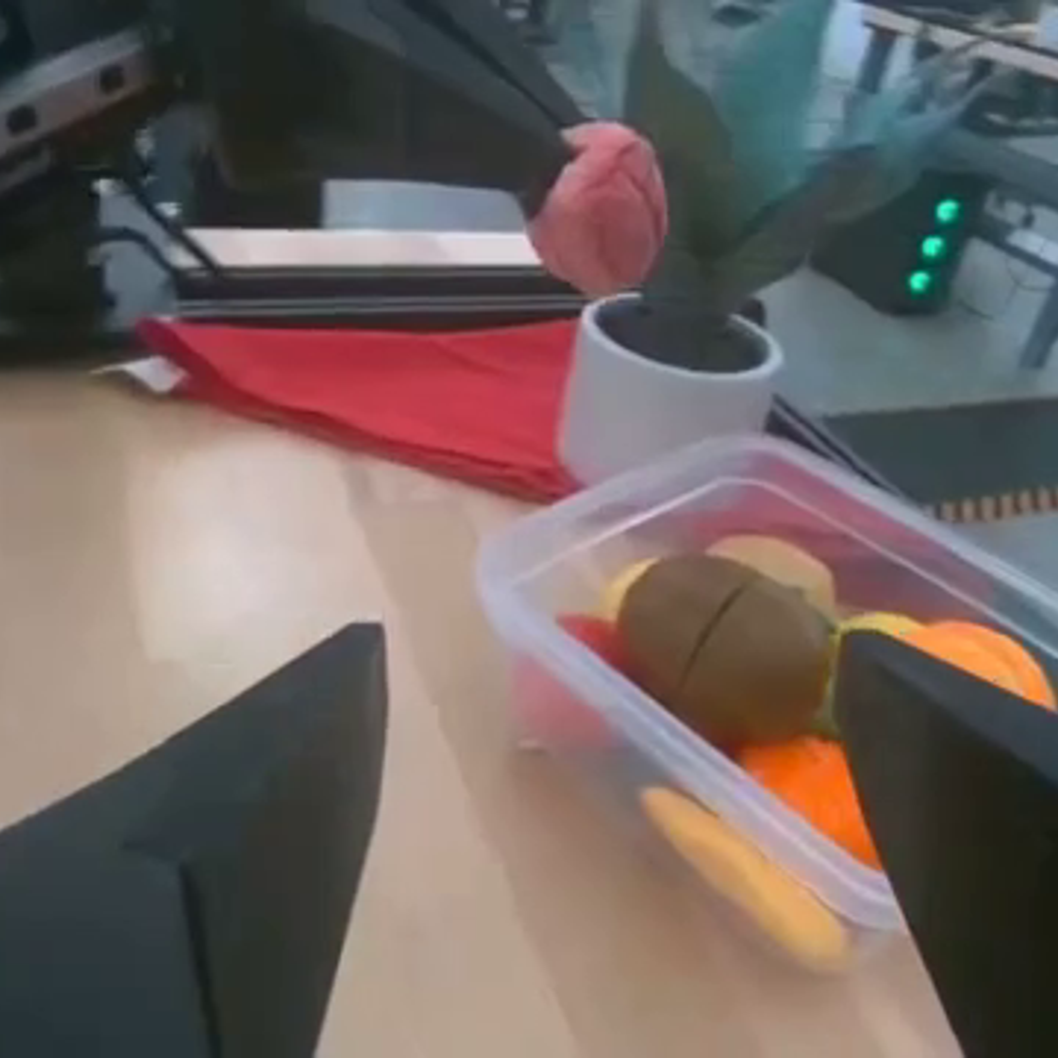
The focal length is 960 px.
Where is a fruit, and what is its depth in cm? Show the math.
Pixel: (747, 880)
Opposite edges: (644, 789), (842, 960)
Apparent size = √((842 - 644)² + (960 - 789)²) = 262 px
True size ≈ 7.0 cm
Depth = focal length × true size / apparent size = 960 × 7.0 / 262 = 25.6 cm
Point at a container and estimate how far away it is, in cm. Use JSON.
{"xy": [736, 486], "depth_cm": 39.1}
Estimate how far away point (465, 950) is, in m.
0.267
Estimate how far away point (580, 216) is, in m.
0.188
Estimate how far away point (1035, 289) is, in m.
3.313
